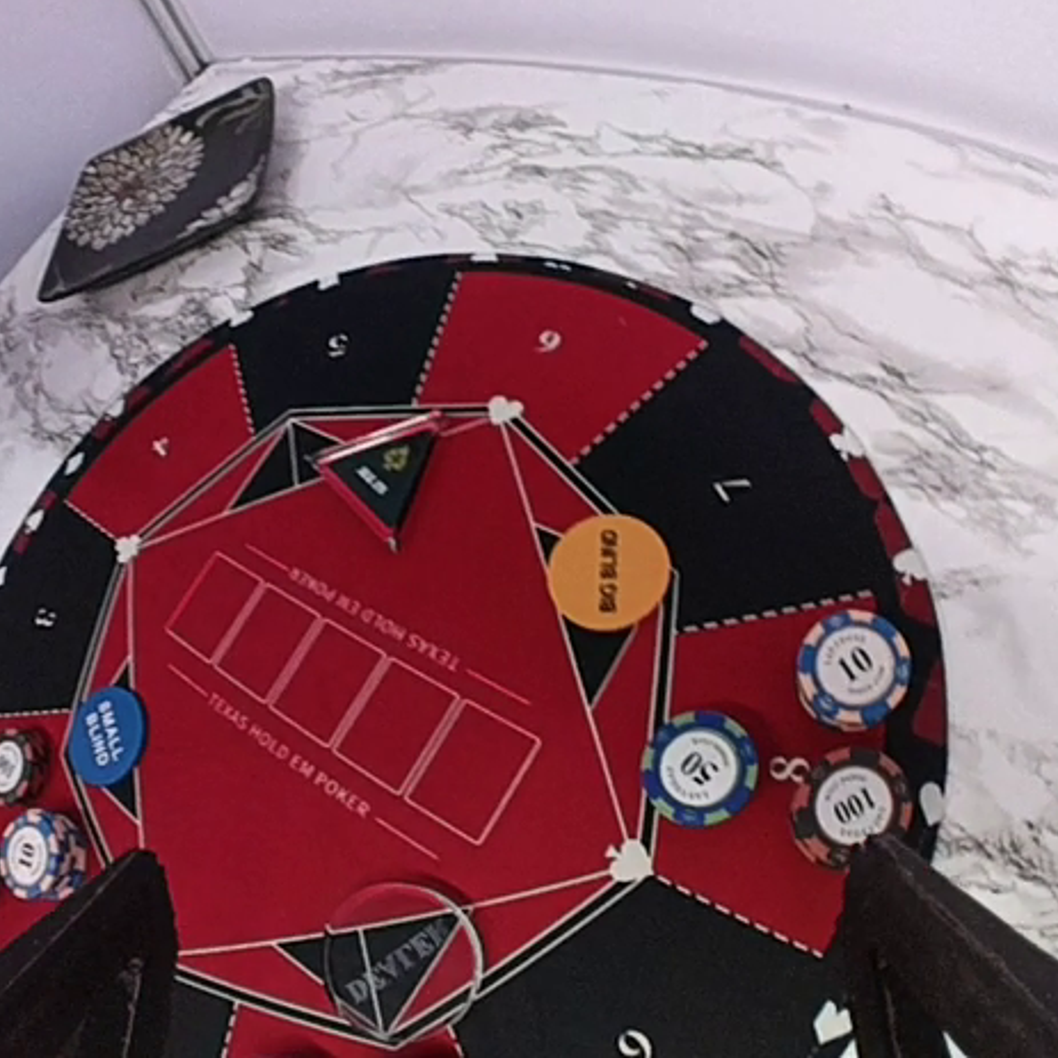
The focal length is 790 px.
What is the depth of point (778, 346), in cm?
34.4
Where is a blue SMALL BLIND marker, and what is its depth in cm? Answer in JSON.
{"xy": [106, 739], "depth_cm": 32.6}
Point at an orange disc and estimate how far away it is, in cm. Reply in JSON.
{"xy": [608, 565], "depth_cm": 30.8}
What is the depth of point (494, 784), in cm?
28.0
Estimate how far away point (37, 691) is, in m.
0.355
